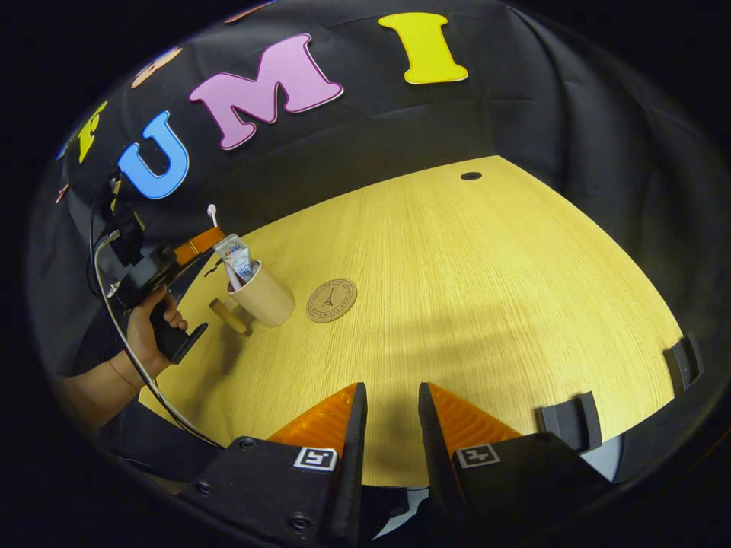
the point at (x=551, y=203) distance from viewpoint: 34.7 cm
camera-to-point at (x=274, y=115) distance: 47.0 cm
which nearer the point at (x=244, y=285) or the point at (x=554, y=332): The point at (x=554, y=332)
range to the point at (x=408, y=378): 23.8 cm
camera proximity the point at (x=180, y=195) vs the point at (x=356, y=348): The point at (x=356, y=348)
the point at (x=554, y=332) to the point at (x=551, y=203) straight line: 30.8 cm
d(the point at (x=408, y=378), the point at (x=274, y=115)): 69.6 cm
true distance the point at (x=244, y=285) to the point at (x=356, y=348): 19.3 cm
